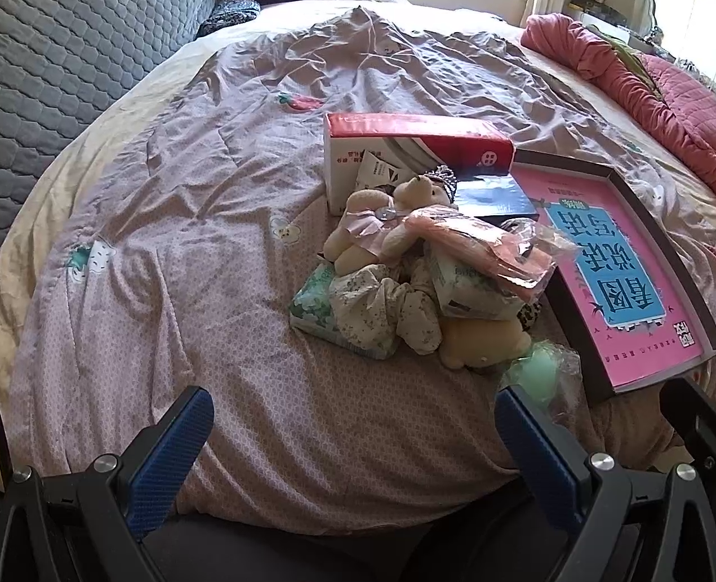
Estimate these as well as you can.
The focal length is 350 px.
In camera coordinates, point (x=508, y=441) has a depth of 9.7 cm.
The estimated depth of point (x=102, y=325) from the camera is 22.6 cm.
Along the camera's viewing axis, point (x=283, y=521) is 17.9 cm out.
When point (x=199, y=363) and point (x=465, y=90) are compared by camera distance, the farther is point (x=465, y=90).
In this image, the depth of point (x=290, y=383) is roughly 21.5 cm.
Point (x=199, y=363) lies at a distance from point (x=508, y=441) of about 19.9 cm.
The distance of point (x=165, y=155) from point (x=283, y=521) is about 40.9 cm.
Point (x=165, y=155) has a depth from the camera of 35.9 cm.
